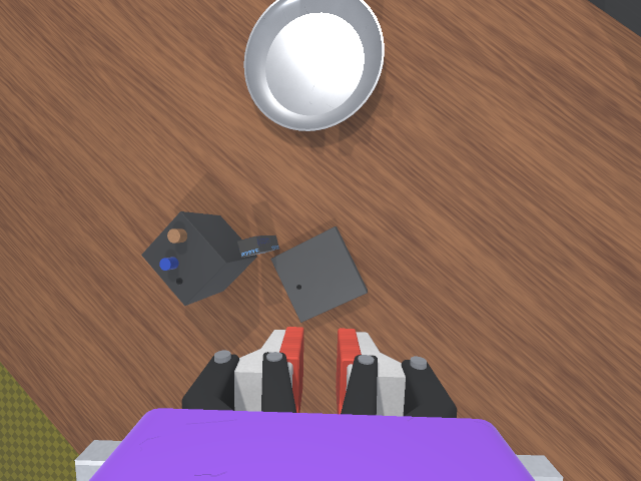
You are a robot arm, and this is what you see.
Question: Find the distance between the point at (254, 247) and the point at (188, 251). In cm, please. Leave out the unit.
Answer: 6

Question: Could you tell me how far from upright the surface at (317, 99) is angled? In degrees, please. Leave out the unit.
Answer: 90

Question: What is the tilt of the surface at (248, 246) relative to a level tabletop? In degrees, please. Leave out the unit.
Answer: 0

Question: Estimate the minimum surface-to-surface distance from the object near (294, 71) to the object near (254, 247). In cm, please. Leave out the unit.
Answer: 11

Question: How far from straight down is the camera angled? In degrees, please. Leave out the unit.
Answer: 11

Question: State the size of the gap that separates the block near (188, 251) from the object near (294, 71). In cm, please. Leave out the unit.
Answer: 11

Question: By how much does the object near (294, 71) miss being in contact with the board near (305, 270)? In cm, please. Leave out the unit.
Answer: 9

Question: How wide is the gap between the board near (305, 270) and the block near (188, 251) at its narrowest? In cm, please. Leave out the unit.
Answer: 2

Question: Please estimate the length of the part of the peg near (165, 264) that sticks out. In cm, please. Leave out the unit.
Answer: 1

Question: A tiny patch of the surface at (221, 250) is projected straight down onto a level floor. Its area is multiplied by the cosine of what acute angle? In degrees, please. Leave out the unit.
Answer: 89

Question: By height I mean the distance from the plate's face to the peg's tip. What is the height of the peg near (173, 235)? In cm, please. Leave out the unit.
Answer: 1

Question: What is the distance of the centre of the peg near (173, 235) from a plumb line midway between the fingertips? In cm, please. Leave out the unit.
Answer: 15

